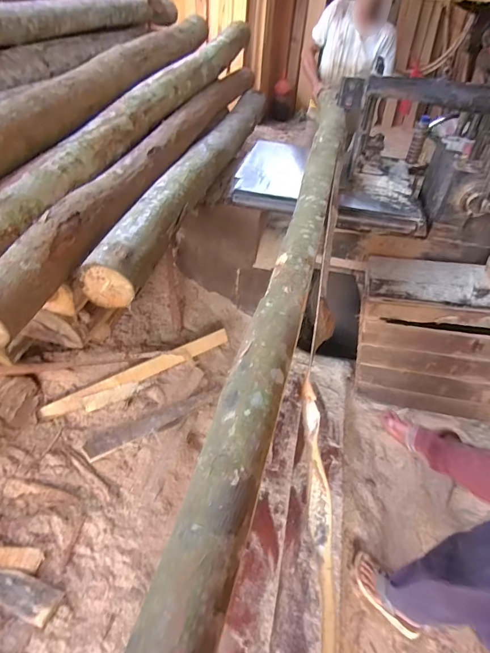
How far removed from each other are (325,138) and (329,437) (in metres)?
1.275

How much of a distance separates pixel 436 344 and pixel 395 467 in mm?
564

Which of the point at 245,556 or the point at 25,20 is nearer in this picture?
the point at 245,556

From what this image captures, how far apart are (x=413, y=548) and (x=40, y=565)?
1.251 metres

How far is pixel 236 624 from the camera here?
1122mm

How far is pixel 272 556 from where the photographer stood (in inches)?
49.47

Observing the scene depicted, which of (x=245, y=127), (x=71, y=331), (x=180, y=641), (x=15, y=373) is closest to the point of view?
(x=180, y=641)

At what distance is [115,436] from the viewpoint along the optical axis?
1457 millimetres

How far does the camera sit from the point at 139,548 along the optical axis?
1226mm

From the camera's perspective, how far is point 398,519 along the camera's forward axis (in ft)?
4.846

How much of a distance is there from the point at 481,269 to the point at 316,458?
1.287 metres

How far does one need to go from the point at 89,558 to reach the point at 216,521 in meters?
0.867

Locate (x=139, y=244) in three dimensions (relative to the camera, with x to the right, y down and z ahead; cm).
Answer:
(-28.8, -22.4, 104.2)

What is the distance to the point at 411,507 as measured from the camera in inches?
59.85

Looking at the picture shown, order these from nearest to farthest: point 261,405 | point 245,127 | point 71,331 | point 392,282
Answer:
point 261,405 → point 71,331 → point 392,282 → point 245,127

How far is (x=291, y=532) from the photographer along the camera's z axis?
1.307 m

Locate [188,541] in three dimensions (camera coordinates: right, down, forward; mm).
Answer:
(-86, 324, 572)

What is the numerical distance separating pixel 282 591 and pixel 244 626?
14.4cm

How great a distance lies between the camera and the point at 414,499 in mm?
1551

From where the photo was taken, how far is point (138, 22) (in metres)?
2.111

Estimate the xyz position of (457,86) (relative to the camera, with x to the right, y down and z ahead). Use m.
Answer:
(0.637, -0.718, 1.138)

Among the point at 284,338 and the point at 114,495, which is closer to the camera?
the point at 284,338
